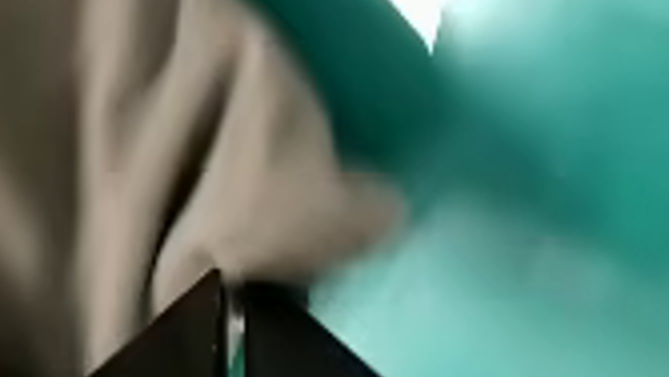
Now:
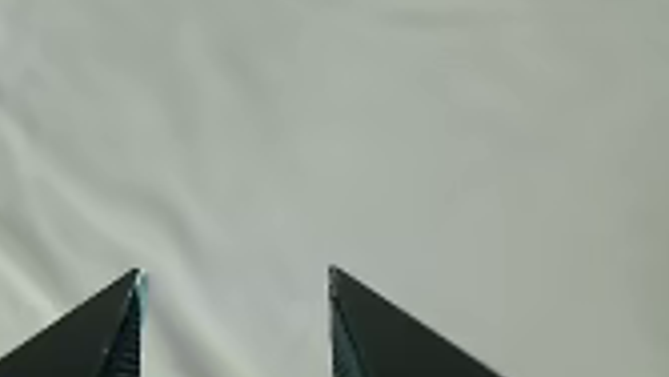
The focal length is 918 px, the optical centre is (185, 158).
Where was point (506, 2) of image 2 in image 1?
out of view
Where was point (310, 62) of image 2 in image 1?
out of view
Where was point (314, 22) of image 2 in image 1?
out of view
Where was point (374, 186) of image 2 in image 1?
out of view
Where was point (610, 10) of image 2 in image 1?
out of view
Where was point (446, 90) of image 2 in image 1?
out of view
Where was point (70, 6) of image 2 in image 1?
out of view
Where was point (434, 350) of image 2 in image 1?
on the gripper
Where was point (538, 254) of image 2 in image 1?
out of view
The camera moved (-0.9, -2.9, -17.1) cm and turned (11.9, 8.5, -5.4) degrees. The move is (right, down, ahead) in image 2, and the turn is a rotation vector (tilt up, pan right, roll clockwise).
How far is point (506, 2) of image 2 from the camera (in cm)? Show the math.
Same point in image 1: out of view, so can't triangulate
Depth by eye ≈ 27.9 cm
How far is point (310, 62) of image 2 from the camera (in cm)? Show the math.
Same point in image 1: out of view, so can't triangulate
Depth by eye ≈ 30.7 cm
